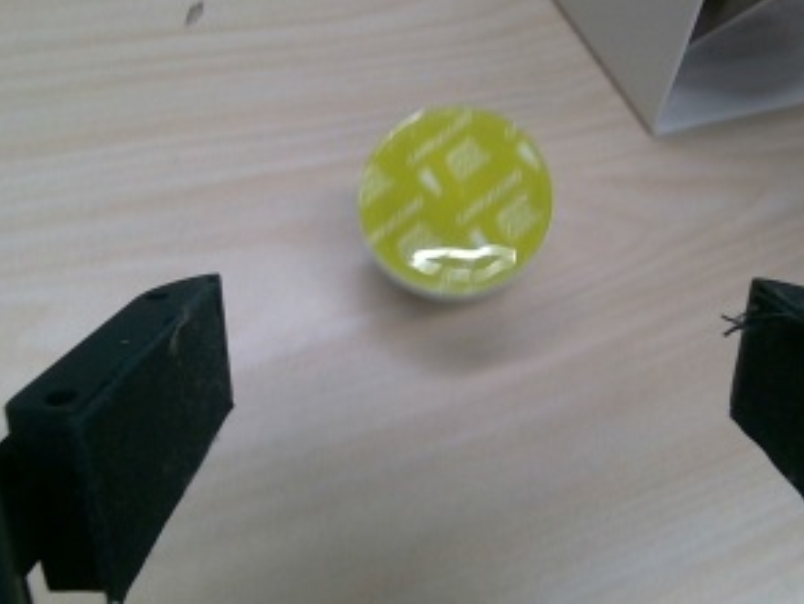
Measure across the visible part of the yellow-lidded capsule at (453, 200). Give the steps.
Physical size ≈ 5.0 cm
Opposite edges: (388, 135), (520, 267)
Apparent size = √((520 - 388)² + (267 - 135)²) = 187 px
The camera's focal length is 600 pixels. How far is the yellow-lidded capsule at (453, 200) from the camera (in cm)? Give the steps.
Depth = focal length · physical size / apparent size = 600 · 5.0 / 187 = 16.0 cm
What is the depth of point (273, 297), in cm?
17.6
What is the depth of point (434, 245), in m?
0.154
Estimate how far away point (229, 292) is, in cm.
17.6
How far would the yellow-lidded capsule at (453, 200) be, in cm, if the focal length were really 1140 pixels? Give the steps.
Depth = focal length · physical size / apparent size = 1140 · 5.0 / 187 = 30.5 cm
